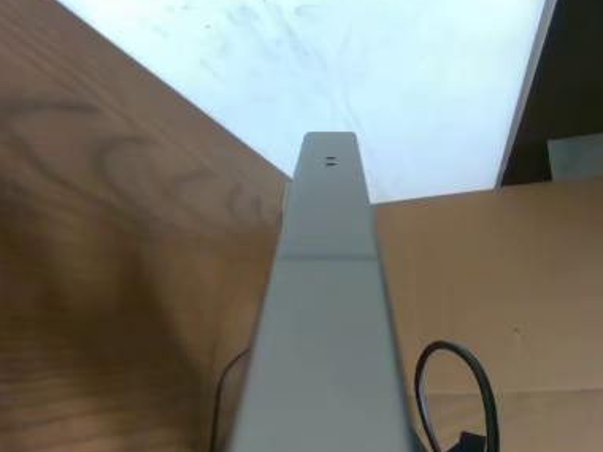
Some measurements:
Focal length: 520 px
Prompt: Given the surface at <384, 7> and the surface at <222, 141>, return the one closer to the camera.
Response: the surface at <384, 7>

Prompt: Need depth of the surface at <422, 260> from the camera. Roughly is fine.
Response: approx. 1108mm

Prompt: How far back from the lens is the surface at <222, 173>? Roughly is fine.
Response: approx. 647mm

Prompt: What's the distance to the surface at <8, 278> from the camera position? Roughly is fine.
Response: approx. 321mm

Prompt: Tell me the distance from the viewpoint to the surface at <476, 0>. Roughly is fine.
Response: approx. 414mm

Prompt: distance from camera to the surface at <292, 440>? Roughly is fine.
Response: approx. 63mm

